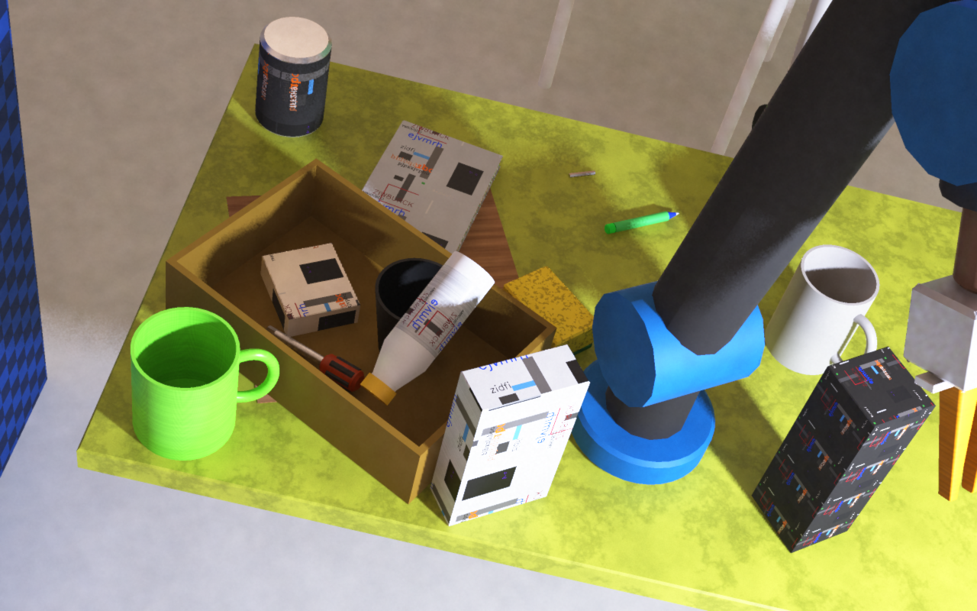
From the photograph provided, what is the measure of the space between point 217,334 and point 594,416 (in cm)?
34.8

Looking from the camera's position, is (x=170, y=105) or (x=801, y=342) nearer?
(x=801, y=342)

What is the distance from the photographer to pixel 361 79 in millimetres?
1557

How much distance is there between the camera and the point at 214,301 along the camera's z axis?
3.989 ft

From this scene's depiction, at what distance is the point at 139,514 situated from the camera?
200.1 centimetres

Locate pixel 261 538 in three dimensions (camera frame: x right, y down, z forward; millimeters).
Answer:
(-334, 342, 2011)

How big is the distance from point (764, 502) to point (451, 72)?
1.693 m

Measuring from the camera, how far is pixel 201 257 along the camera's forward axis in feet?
4.151

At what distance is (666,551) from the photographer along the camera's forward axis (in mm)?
1214

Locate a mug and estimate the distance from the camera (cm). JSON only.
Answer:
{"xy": [189, 363], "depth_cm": 122.2}

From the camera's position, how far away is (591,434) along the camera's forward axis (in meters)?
1.244

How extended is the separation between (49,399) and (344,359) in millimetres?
982

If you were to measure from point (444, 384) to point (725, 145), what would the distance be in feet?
5.143

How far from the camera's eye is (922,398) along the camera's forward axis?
1119 mm

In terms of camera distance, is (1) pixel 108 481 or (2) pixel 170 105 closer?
(1) pixel 108 481

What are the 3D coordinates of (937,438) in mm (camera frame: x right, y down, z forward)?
(446, 132, 1358)

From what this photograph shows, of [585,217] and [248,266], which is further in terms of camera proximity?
[585,217]

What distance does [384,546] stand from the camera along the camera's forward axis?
2.038 m
